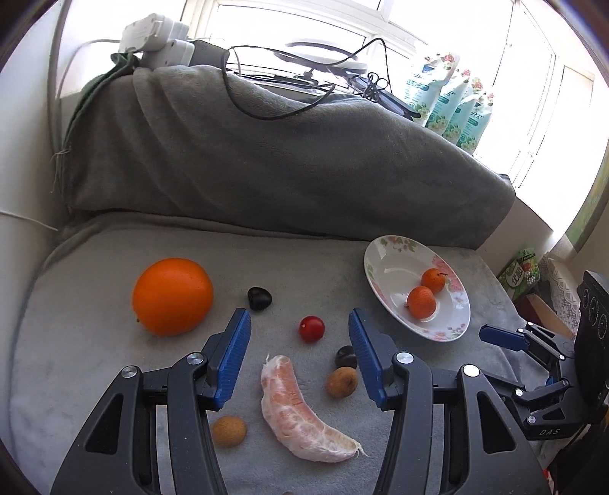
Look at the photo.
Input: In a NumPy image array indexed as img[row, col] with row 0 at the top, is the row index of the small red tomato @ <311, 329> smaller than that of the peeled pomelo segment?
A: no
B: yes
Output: B
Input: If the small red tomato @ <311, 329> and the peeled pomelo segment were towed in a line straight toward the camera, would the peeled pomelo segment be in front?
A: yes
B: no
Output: A
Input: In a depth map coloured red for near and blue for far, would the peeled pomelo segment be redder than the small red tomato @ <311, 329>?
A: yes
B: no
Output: A
